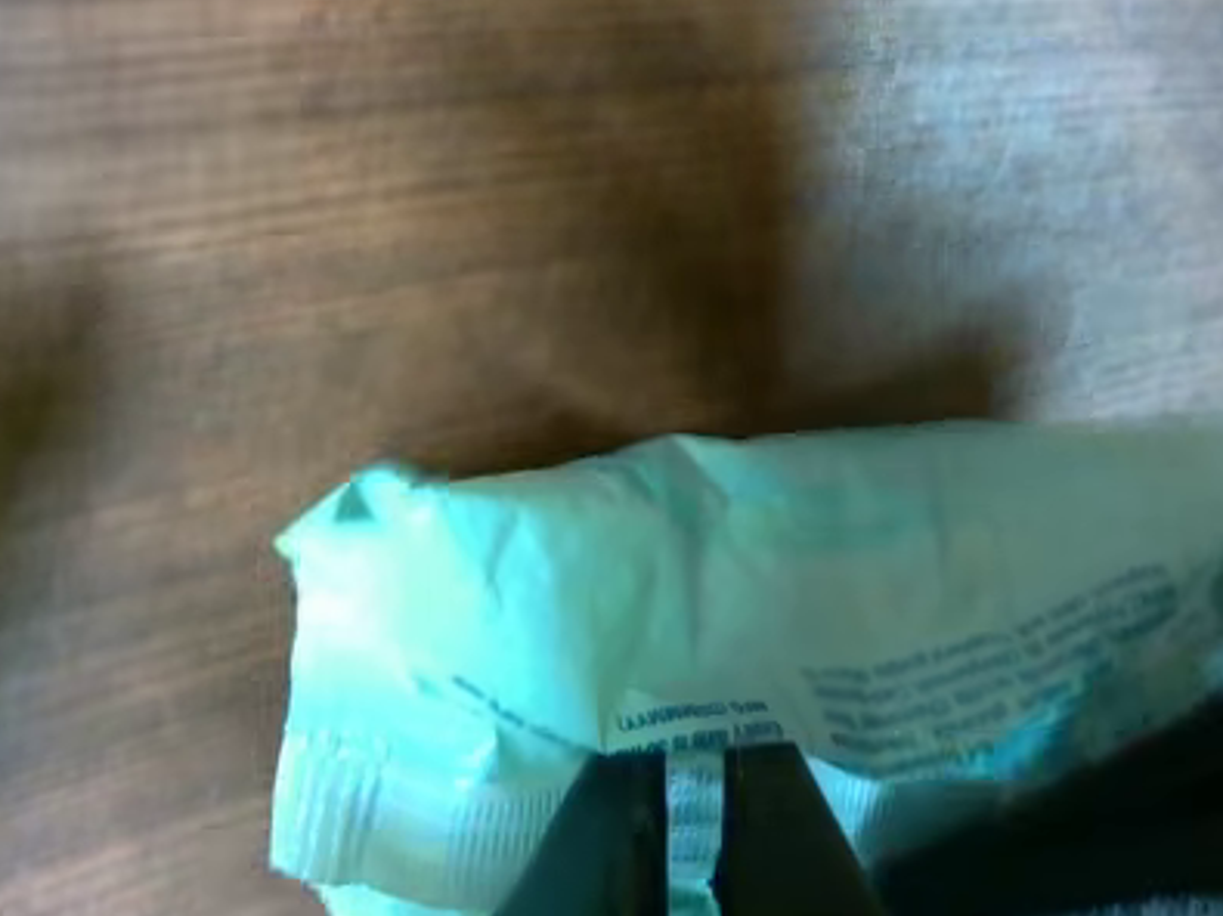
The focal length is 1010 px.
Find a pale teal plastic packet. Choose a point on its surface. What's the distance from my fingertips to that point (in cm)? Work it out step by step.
Where the fingertips would meet: at (689, 754), depth ≈ 9.5 cm
Pale teal plastic packet: at (948, 598), depth ≈ 10.2 cm
Ahead = object depth - fingertip depth = 10.2 - 9.5 = 0.7 cm
Right of the fingertips ≈ 2.6 cm
Down from the fingertips ≈ -1.3 cm
Straight-line distance = sqrt(ahead^2 + right^2 + down^2) = sqrt(0.7^2 + 2.6^2 + (-1.3)^2) = 3.0 cm
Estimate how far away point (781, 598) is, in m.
0.099
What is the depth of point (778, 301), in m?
0.117
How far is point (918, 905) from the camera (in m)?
0.097
